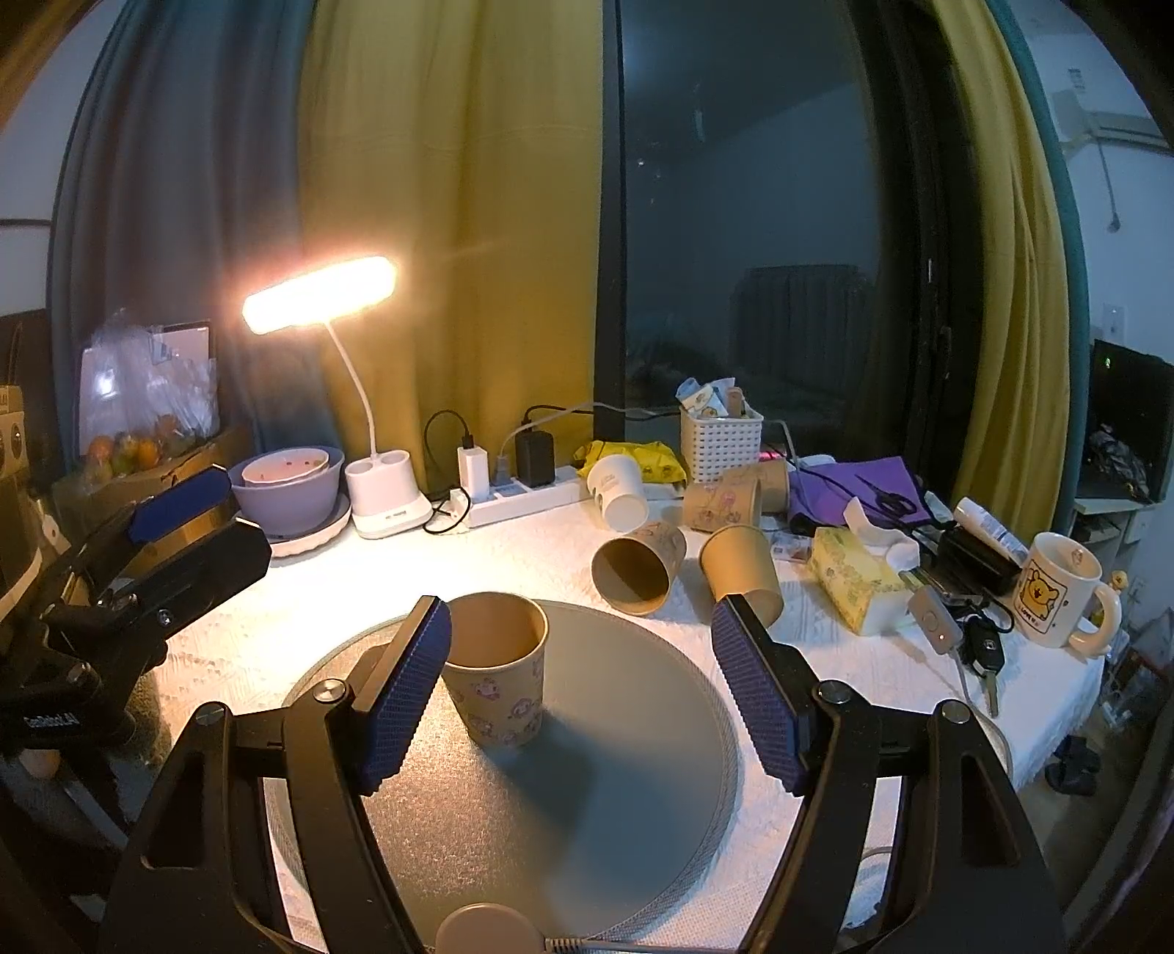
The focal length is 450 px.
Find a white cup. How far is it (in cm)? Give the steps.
Pixel: (618, 489)
Endpoints: (595, 503), (643, 483)
Apparent span = sqrt((643 - 595)^2 + (503 - 483)^2) = 52 px
Physical span: about 6.0 cm
Depth = focal length * physical span / apparent span = 450 * 6.0 / 52 = 51.9 cm
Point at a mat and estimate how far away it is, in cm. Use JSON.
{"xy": [608, 778], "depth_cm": 23.0}
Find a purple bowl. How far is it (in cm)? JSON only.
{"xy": [290, 487], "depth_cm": 43.6}
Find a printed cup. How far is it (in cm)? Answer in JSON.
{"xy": [723, 503], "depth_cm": 48.7}
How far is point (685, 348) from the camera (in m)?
0.768
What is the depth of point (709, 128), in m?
0.627
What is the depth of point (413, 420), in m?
0.561
